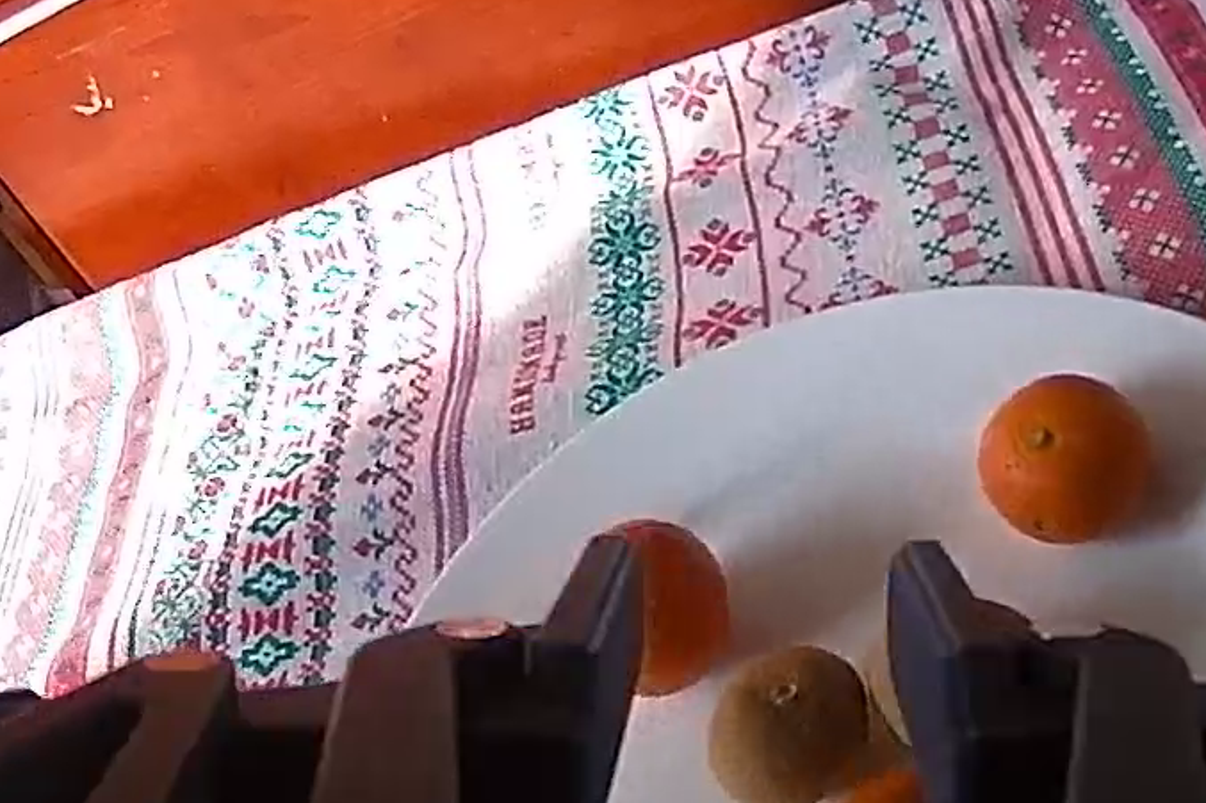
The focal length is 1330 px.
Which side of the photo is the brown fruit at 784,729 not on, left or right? left
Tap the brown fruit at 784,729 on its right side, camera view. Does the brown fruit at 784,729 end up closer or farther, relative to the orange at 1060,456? farther
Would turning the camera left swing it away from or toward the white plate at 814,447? away from
